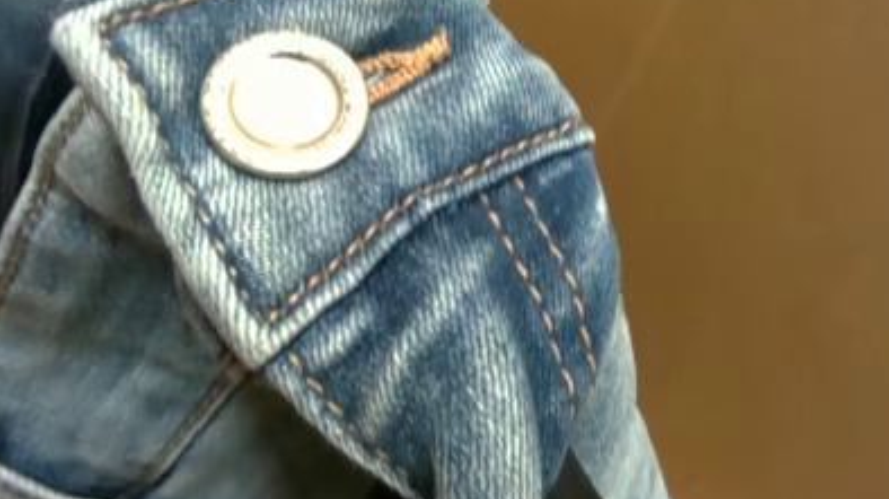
Operator: Would the metal button @ <285, 91> appear on the right or left if this photo were shown mirrored?
Options: right | left
Robot: right
Operator: If this image were split down the middle into two tiles, which tile would hold the metal button @ <285, 91>, right or left?
Options: left | right
Robot: left
